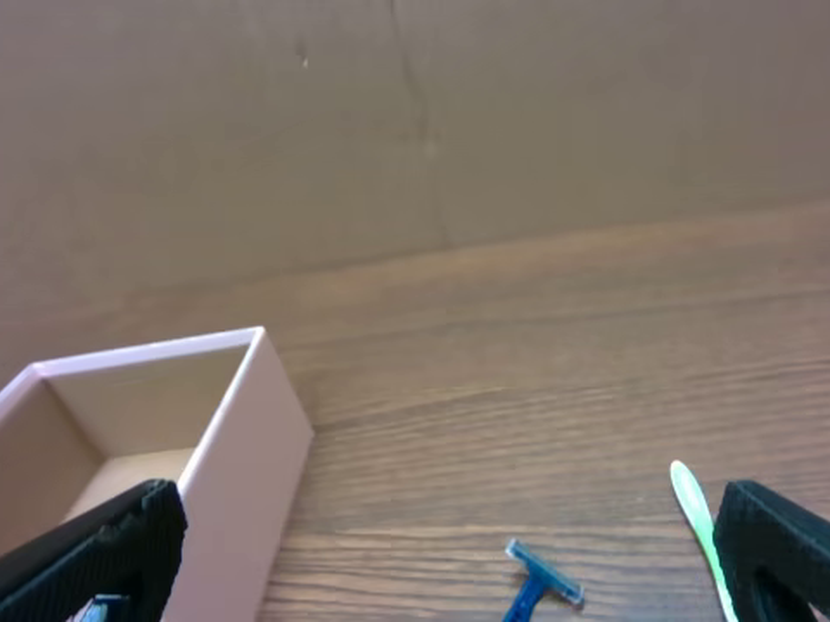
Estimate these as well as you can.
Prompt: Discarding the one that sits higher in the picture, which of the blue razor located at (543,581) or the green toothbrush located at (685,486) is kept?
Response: the blue razor

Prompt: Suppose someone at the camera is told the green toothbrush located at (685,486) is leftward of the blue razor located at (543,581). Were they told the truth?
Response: no

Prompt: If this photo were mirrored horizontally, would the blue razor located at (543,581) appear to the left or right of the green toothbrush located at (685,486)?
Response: right

